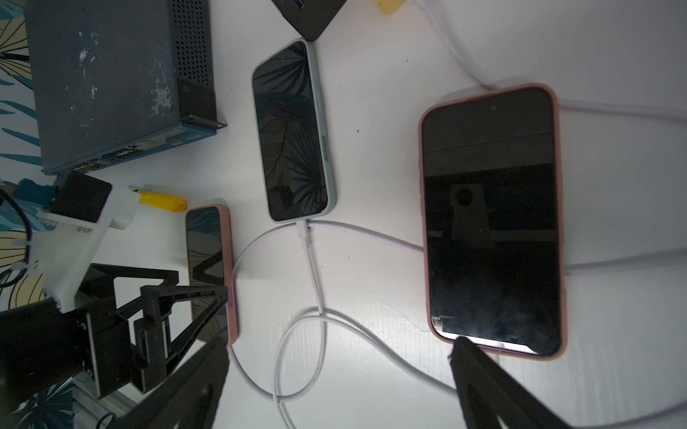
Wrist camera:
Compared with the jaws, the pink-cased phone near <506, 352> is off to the right.
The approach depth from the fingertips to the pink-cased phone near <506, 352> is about 34 mm.
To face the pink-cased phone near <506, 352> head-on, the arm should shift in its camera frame down.
